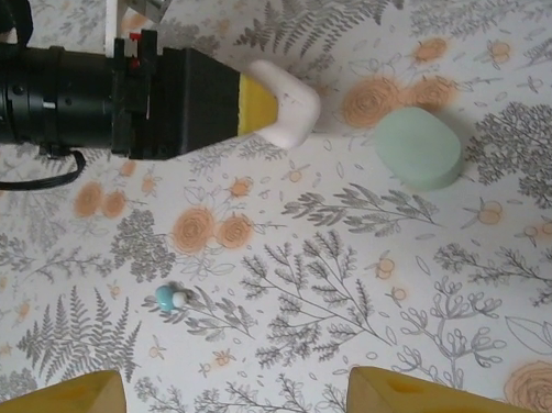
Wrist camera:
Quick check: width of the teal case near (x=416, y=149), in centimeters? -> 4.3 centimeters.
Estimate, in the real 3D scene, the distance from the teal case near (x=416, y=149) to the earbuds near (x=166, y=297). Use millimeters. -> 209 millimeters.
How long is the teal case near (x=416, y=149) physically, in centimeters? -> 6.1 centimeters.
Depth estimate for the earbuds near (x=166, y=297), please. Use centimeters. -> 34.0 centimeters.
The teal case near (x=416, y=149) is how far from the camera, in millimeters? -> 267 millimeters.
